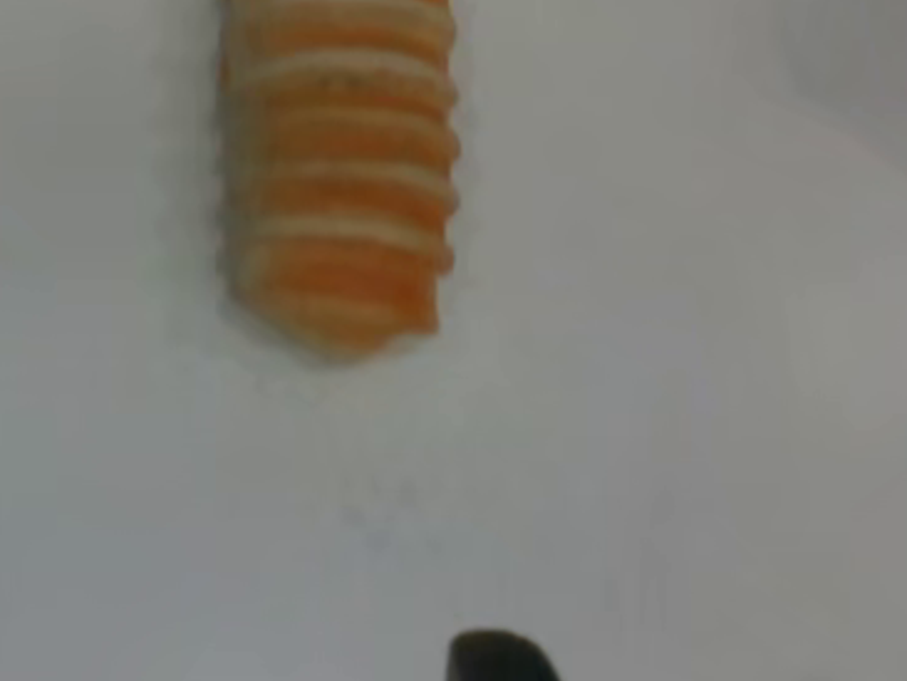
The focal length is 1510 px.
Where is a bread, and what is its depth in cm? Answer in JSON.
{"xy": [340, 90], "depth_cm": 37.5}
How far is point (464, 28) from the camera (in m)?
0.434
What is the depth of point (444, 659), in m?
0.373
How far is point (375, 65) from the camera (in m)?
0.378
